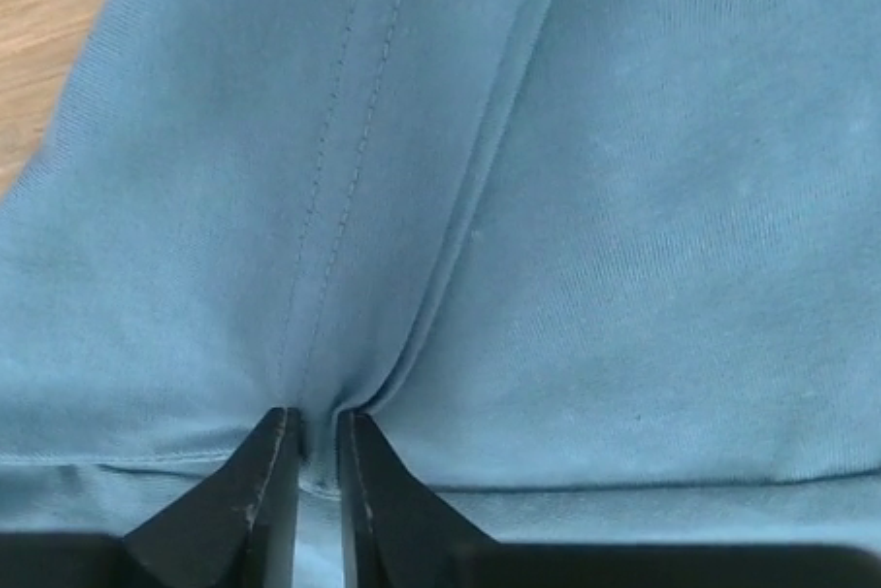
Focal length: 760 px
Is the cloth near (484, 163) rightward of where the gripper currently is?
Yes
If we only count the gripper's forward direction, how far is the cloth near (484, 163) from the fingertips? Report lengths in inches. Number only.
0.8
